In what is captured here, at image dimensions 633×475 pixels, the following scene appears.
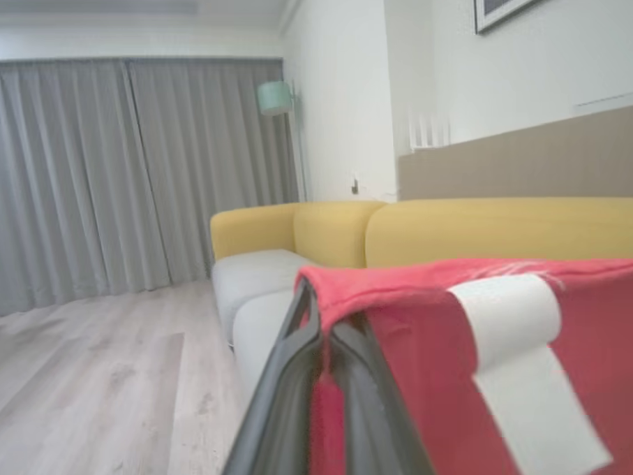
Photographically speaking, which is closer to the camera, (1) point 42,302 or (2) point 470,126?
(2) point 470,126

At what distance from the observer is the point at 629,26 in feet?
3.069

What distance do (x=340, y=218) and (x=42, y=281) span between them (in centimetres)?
283.2

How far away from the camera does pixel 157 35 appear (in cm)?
307.2

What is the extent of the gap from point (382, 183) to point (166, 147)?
2234 mm

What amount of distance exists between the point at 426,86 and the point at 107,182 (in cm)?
276.2

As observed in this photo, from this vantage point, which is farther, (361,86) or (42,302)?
(42,302)

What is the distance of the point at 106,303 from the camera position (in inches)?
113.34

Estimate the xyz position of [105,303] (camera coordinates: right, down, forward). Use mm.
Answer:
(-1790, 562, 2879)

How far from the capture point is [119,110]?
3.055m

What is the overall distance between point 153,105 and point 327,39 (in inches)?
68.16

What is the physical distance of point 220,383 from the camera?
1419mm

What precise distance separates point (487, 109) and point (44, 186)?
3.382 meters

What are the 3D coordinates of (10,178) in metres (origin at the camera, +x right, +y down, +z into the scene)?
(-2.542, -0.493, 2.829)

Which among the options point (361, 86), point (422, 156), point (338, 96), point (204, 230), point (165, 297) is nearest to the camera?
point (422, 156)

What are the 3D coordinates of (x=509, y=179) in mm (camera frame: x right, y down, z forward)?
(639, -193, 1124)

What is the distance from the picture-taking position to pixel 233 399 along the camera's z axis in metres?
1.293

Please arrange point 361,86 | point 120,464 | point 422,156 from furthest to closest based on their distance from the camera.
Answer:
point 361,86 > point 422,156 > point 120,464

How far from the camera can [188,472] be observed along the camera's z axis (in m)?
0.950

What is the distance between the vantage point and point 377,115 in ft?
6.137

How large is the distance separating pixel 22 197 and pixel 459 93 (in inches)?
133.82

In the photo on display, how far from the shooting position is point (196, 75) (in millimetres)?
3238

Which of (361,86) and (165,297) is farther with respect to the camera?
(165,297)
